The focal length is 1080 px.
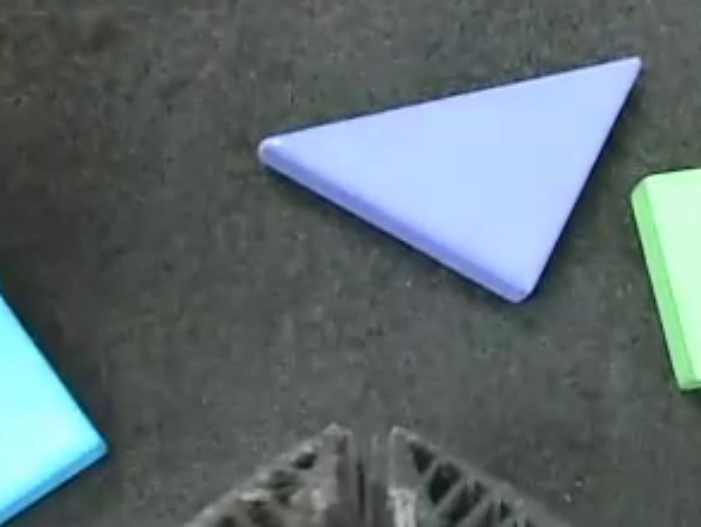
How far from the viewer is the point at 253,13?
185mm

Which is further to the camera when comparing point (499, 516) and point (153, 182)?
point (153, 182)

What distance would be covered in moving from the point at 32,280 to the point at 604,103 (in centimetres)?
9.5

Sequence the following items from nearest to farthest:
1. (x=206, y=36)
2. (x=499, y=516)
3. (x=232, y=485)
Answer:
(x=499, y=516), (x=232, y=485), (x=206, y=36)

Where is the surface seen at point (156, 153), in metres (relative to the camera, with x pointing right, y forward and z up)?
(-0.030, 0.175, 0.017)

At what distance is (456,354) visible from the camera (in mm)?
171

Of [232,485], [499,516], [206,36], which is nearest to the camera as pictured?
[499,516]

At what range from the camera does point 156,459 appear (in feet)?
0.525

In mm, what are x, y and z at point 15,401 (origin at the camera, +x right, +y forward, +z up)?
(-46, 153, -19)

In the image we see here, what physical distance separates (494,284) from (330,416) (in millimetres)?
33

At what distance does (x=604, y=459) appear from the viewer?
0.168 m

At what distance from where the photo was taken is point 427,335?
17.1cm

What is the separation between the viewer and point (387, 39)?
7.33 inches

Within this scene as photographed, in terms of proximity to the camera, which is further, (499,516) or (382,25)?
(382,25)

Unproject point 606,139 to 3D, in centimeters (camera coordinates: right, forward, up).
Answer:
(4.2, 17.8, 2.1)

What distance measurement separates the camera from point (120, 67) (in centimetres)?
17.9

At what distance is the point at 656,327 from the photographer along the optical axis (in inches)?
6.94

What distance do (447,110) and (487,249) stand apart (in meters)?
0.024

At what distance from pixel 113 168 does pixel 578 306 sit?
0.077 m

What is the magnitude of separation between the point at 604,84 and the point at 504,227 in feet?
0.104

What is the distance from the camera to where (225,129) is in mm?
178

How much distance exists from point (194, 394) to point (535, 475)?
54mm
